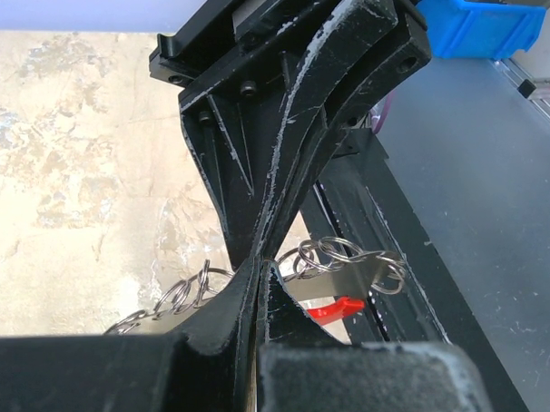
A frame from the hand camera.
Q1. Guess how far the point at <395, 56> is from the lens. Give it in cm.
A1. roughly 12.6 cm

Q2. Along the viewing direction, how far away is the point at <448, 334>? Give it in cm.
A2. roughly 37.4 cm

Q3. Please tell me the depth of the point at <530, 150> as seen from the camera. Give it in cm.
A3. roughly 59.5 cm

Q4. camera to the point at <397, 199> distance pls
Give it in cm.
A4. roughly 47.8 cm

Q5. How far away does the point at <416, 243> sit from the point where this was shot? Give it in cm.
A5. roughly 43.8 cm

